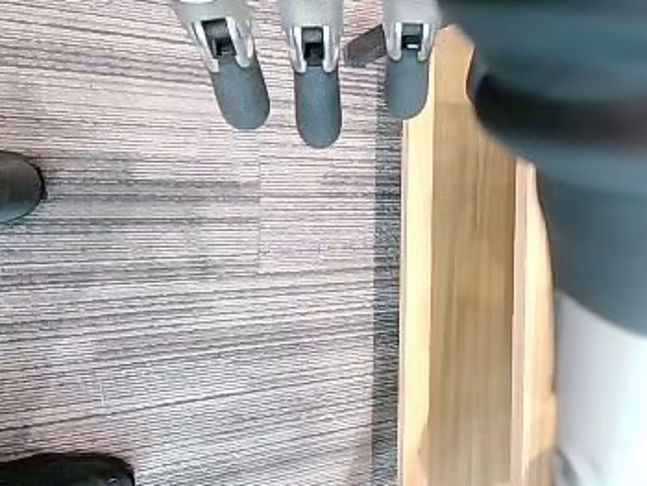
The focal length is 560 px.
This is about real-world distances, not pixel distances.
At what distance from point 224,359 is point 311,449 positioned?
0.15 meters

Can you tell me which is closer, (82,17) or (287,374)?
(82,17)

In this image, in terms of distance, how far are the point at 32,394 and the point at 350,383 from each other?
1.052ft

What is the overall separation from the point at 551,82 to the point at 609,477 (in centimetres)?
5.0

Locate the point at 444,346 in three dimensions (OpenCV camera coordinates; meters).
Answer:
(0.123, 0.104, 0.563)

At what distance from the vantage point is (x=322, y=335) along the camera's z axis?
62.6 centimetres

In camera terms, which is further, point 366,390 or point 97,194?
point 366,390

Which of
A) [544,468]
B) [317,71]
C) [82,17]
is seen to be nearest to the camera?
[317,71]

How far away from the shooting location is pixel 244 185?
22.48 inches

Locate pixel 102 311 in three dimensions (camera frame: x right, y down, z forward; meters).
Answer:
(-0.206, 0.063, 0.533)

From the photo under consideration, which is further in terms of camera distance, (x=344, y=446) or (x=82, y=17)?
(x=344, y=446)

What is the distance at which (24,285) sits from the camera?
0.51 metres

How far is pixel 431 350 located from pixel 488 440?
12.9cm

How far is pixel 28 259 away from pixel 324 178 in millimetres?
294

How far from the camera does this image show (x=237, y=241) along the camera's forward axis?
1.888 feet

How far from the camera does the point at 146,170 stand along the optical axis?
532 millimetres

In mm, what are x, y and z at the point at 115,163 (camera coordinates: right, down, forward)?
(-193, -75, 521)

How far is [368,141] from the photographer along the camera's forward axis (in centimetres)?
62.3

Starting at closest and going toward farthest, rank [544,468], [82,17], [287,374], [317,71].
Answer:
[317,71], [544,468], [82,17], [287,374]

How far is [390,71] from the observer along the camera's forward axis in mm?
168

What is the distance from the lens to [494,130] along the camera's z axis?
6.2 centimetres

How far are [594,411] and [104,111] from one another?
520 millimetres

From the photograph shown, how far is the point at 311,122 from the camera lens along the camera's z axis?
173 millimetres
